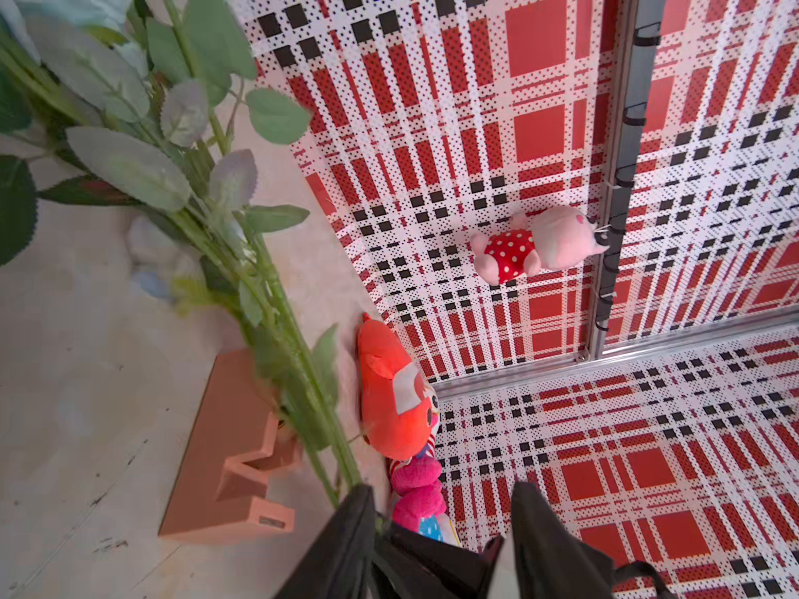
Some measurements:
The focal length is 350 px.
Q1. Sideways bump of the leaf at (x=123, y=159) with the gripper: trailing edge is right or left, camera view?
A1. right

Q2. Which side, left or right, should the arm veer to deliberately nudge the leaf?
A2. left

